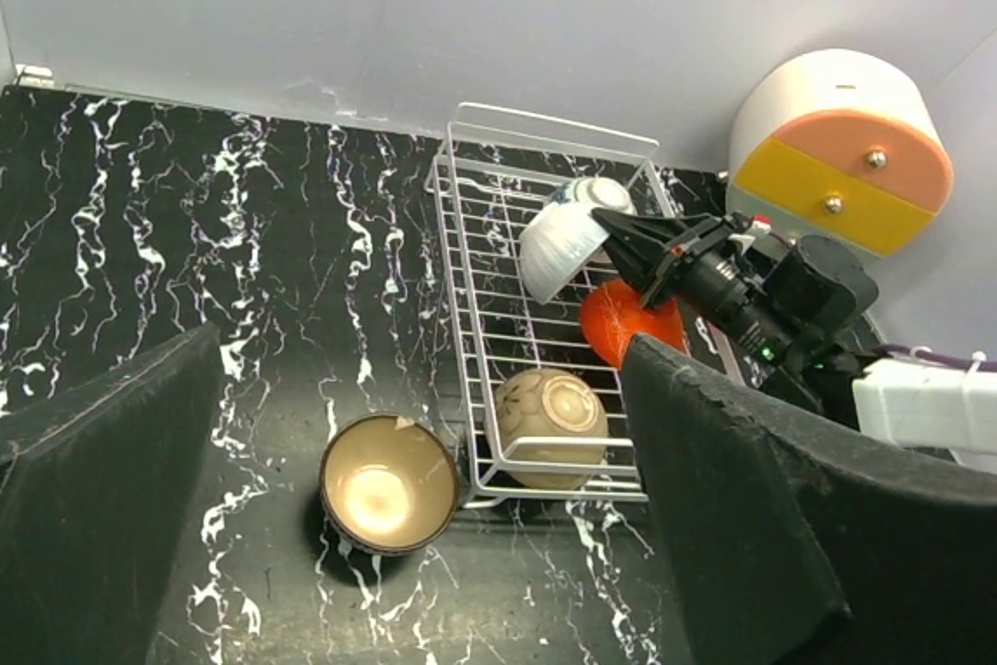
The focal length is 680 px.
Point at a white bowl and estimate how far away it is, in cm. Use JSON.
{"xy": [562, 239], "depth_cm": 65.4}
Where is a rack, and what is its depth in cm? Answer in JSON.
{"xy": [500, 161], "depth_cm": 92.2}
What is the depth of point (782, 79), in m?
0.89
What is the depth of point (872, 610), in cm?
6.5
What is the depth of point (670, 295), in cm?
62.6
